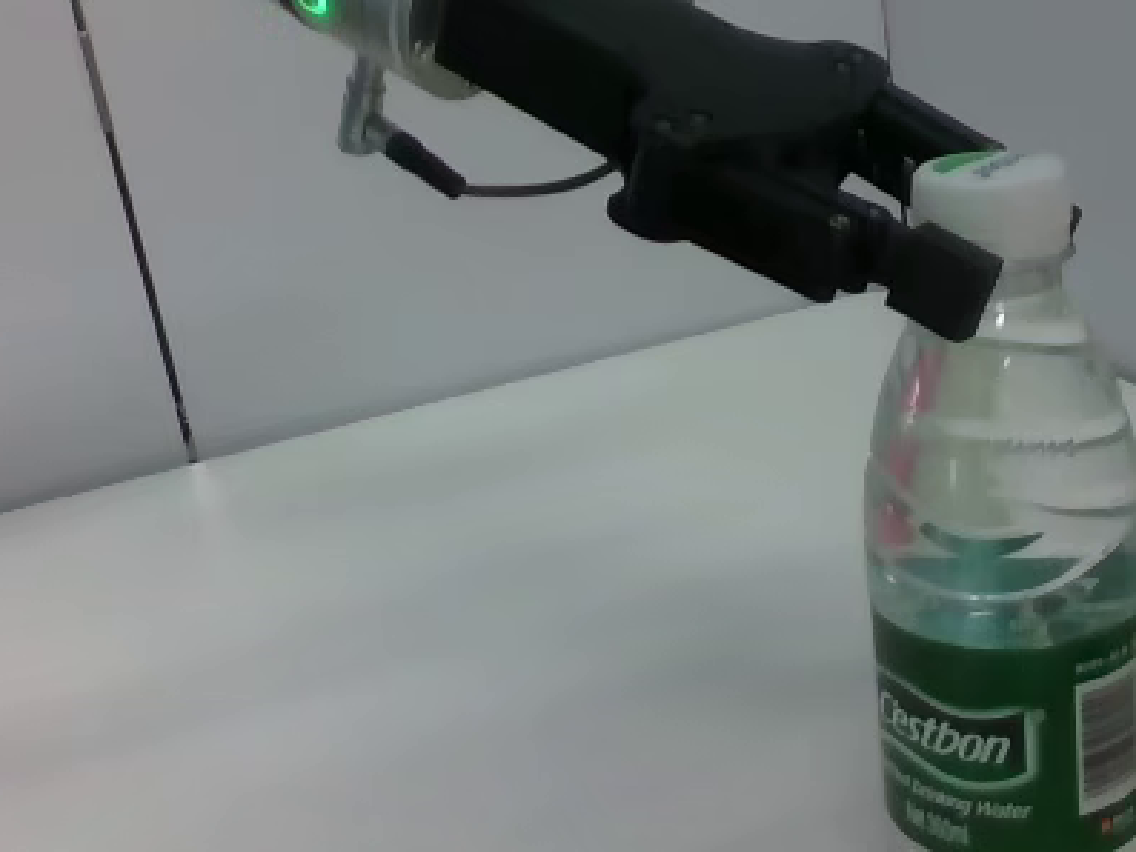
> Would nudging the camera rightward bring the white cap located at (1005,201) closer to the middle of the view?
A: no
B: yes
B
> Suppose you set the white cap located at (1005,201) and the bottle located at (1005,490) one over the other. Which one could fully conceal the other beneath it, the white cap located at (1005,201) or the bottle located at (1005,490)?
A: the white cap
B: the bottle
B
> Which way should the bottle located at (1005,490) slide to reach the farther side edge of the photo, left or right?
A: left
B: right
A
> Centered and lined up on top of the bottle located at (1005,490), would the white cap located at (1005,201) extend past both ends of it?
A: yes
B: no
B
